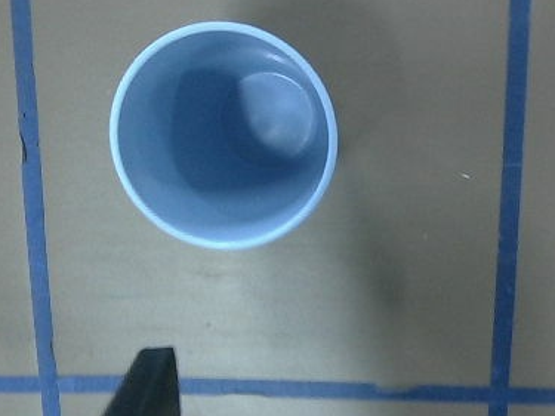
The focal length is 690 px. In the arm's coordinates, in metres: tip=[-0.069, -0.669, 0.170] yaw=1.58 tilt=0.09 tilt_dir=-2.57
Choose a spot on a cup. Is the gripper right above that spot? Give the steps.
Cup: at (222, 123)
Going straight down, the gripper lands at: (385, 221)
Offset right in the picture ~ -0.080 m
Offset up in the picture ~ 0.049 m
Picture right, in the arm's axes = (cos(yaw), sin(yaw)) = (cos(1.58), sin(1.58)) = (-0.009, 1.000)
Picture up, in the arm's axes = (-sin(yaw), cos(yaw)) = (-1.000, -0.009)
Move = offset right * picture right + offset up * picture up = -0.080 * (-0.009, 1.000) + 0.049 * (-1.000, -0.009) = (-0.048, -0.080) m
Target = tip + move = (-0.069, -0.669) + (-0.048, -0.080) = (-0.117, -0.749) m
Distance to move = sqrt((-0.048)**2 + (-0.080)**2) = 0.093 m
Lined up (within 0.02 m)? 0.093 >= 0.02, so no
